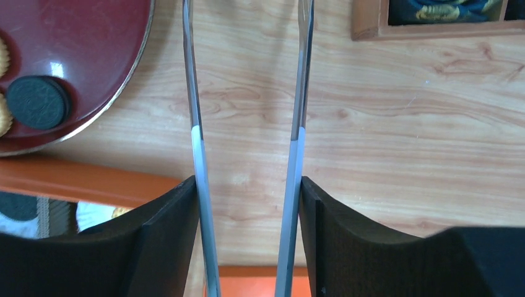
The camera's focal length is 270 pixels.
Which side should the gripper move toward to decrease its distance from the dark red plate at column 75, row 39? left
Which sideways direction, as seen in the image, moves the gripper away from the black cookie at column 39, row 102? right
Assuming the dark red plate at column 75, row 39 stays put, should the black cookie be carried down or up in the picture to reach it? up
